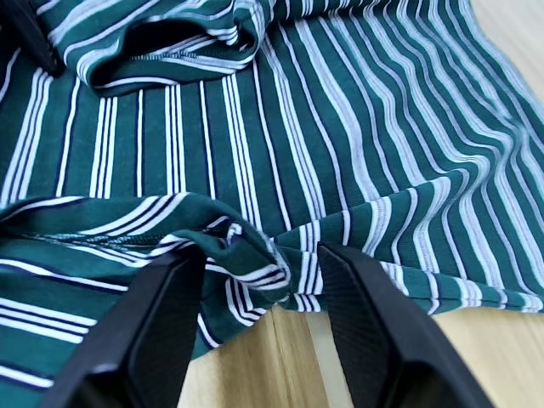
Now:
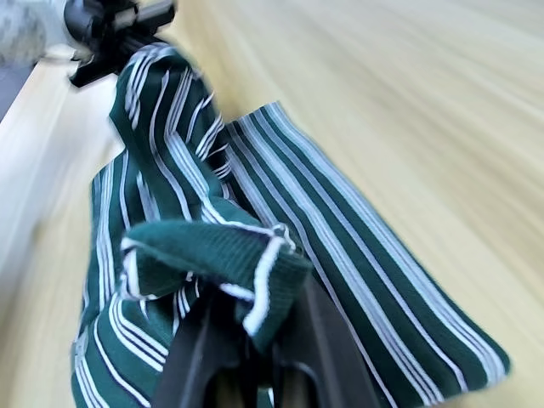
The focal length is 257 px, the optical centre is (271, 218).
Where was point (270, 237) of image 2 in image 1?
moved
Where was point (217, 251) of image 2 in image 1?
moved
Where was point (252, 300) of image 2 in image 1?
moved
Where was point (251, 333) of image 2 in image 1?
moved
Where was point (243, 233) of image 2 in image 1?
on the gripper
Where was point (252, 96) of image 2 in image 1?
out of view
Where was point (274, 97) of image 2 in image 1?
out of view
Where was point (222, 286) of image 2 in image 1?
on the gripper
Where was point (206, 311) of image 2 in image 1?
on the gripper
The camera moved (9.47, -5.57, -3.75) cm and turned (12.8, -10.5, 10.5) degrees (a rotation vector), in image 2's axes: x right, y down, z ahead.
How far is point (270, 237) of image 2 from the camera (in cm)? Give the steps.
Match in image 1: it moved, so can't triangulate
Estimated depth ≈ 6.2 cm
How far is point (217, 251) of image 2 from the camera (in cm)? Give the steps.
Match in image 1: it moved, so can't triangulate
Estimated depth ≈ 6.2 cm
